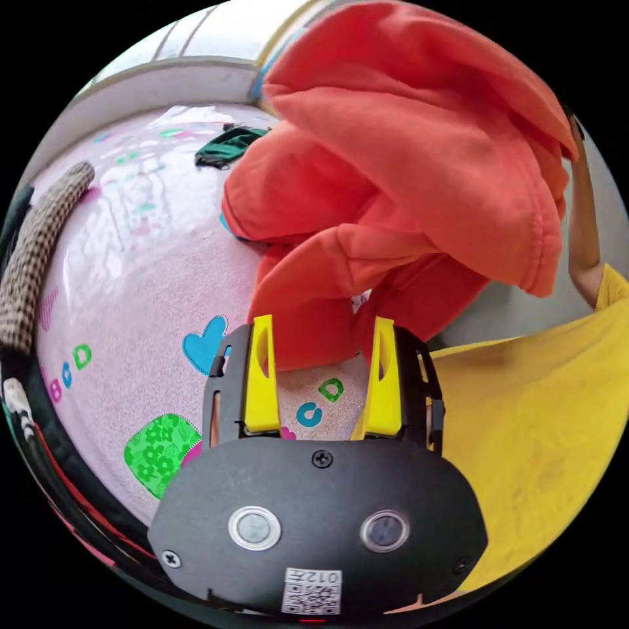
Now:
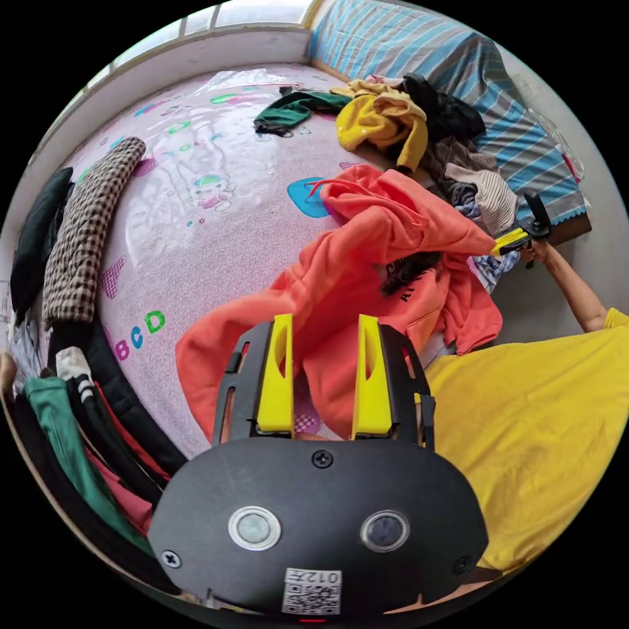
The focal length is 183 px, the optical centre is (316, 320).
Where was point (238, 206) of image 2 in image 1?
[170, 233]
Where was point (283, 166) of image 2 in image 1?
[217, 195]
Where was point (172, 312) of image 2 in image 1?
[99, 346]
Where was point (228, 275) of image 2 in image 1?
[156, 303]
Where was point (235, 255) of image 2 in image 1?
[164, 281]
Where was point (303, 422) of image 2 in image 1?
hidden
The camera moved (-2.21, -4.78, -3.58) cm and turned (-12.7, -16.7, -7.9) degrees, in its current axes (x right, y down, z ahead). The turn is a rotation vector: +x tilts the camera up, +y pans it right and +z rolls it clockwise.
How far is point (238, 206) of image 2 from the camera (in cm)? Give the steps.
Match in image 1: (170, 233)
Lens distortion: too large to triangulate
Depth ~ 45.2 cm
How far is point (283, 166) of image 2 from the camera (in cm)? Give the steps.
Match in image 1: (217, 195)
Lens distortion: too large to triangulate
Depth ~ 51.0 cm
